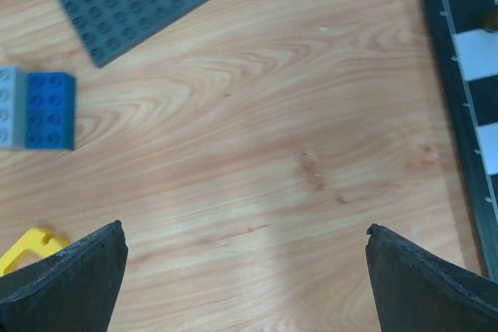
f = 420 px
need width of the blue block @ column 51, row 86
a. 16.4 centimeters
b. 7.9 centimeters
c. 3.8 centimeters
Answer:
c. 3.8 centimeters
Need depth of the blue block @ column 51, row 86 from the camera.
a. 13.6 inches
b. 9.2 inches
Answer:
a. 13.6 inches
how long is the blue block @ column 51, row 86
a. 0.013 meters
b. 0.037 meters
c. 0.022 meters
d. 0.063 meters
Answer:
d. 0.063 meters
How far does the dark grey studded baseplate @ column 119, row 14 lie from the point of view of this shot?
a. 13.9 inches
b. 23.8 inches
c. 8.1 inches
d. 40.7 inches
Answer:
a. 13.9 inches
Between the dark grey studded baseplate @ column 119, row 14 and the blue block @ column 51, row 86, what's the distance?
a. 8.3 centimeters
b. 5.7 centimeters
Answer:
a. 8.3 centimeters
